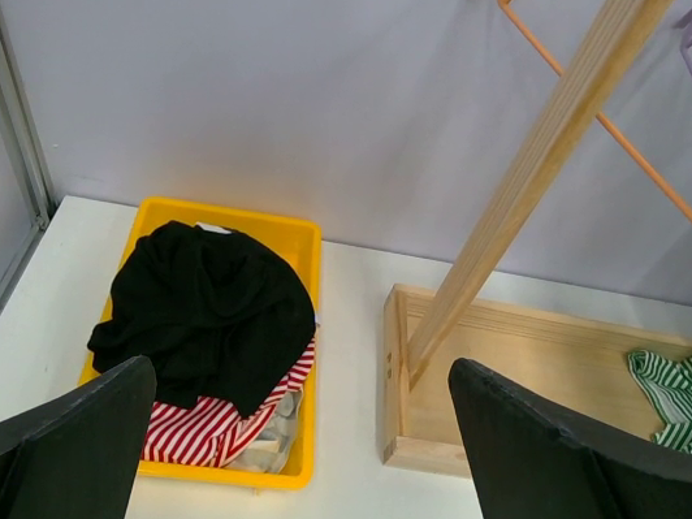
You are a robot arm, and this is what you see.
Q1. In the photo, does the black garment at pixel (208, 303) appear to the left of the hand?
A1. Yes

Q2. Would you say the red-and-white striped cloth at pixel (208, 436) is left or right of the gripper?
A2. The red-and-white striped cloth at pixel (208, 436) is positioned to the gripper's left.

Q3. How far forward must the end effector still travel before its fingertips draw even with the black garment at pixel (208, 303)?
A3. Along the gripper's pointing direction, the black garment at pixel (208, 303) lies ahead of the fingertips by 8.4 inches.

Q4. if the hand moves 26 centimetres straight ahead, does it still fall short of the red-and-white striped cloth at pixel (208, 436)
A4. No

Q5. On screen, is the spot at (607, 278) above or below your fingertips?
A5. In the photo, the spot at (607, 278) is above the fingertips.

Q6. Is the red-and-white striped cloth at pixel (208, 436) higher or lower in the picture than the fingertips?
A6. The red-and-white striped cloth at pixel (208, 436) is lower in the picture.

